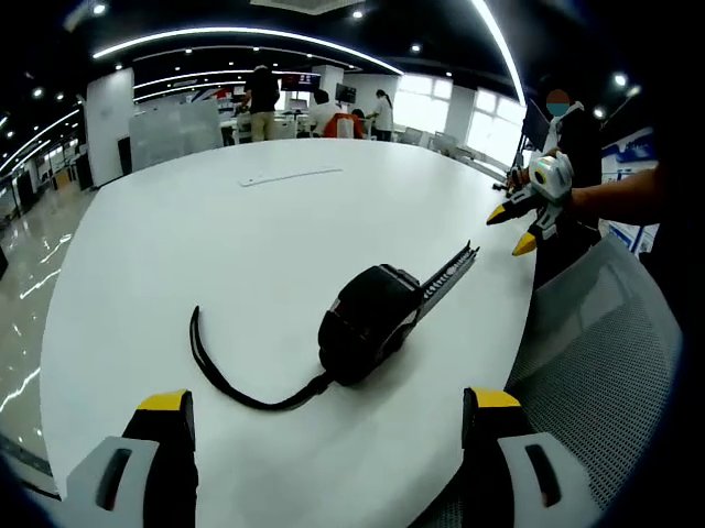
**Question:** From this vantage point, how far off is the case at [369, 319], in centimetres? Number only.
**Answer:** 14.4

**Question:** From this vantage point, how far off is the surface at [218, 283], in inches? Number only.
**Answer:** 9.5

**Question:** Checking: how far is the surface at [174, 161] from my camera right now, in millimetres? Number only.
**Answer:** 711

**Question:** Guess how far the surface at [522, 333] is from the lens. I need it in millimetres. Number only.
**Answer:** 230

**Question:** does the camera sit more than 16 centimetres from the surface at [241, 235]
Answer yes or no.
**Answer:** Yes.

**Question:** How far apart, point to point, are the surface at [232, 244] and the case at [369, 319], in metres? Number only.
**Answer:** 0.238

